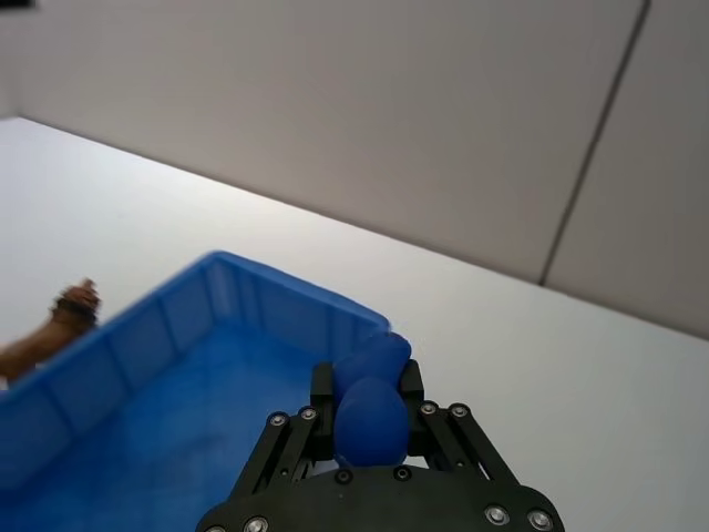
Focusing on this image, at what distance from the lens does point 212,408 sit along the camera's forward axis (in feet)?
1.118

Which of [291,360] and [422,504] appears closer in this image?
[422,504]

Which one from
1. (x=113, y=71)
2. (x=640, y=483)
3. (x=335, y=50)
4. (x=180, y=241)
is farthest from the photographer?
(x=113, y=71)

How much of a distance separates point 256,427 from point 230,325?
0.365 ft

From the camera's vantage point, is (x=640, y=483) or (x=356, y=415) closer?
(x=356, y=415)

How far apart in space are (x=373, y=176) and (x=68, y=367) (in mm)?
364

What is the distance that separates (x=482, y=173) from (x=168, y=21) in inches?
17.14

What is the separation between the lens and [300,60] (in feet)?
1.606

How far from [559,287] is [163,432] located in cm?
41.5

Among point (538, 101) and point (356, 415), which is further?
point (538, 101)

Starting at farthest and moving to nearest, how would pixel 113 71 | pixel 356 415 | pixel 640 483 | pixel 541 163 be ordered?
pixel 113 71, pixel 541 163, pixel 640 483, pixel 356 415

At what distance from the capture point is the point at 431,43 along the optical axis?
1.358 feet

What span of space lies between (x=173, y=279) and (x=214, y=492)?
16.4 centimetres

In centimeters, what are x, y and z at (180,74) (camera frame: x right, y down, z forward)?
(-23.3, -25.9, 58.4)

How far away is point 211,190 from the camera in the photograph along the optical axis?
616mm

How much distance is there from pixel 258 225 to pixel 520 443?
38.1 centimetres

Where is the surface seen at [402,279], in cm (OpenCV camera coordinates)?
(5.5, 1.5, 48.0)

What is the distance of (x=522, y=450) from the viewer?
325mm

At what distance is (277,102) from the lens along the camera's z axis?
21.02 inches

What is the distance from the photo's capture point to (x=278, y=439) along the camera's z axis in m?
0.137

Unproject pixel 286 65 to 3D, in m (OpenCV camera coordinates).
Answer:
(-0.076, -0.232, 0.502)

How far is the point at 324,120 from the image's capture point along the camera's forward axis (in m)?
0.516

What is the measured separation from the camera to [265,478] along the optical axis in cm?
12.5
